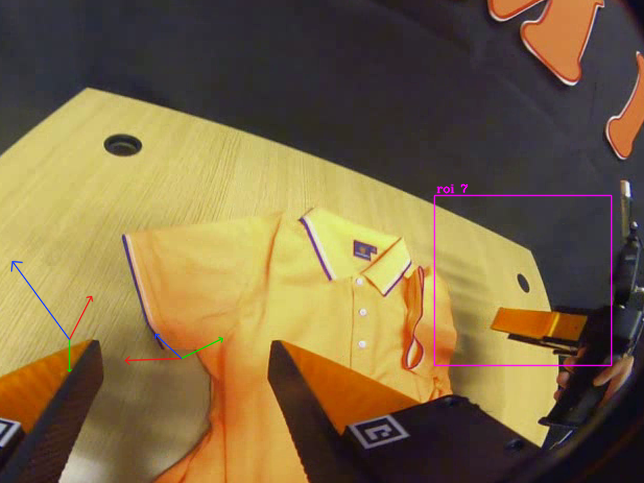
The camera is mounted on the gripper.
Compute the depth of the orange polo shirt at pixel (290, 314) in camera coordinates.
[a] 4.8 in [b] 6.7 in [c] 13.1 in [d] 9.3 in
[c]
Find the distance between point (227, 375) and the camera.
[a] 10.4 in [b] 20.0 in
[a]
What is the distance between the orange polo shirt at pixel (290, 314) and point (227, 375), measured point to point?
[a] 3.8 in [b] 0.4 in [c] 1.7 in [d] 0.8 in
[a]
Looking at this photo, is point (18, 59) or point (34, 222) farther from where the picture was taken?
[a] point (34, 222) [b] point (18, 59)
[b]
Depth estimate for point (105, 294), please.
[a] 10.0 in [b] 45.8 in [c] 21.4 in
[a]
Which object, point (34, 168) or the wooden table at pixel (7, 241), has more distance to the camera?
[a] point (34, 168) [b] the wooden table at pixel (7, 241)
[a]
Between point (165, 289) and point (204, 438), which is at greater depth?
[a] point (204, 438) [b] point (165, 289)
[b]
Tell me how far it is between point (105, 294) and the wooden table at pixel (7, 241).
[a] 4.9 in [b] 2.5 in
[a]
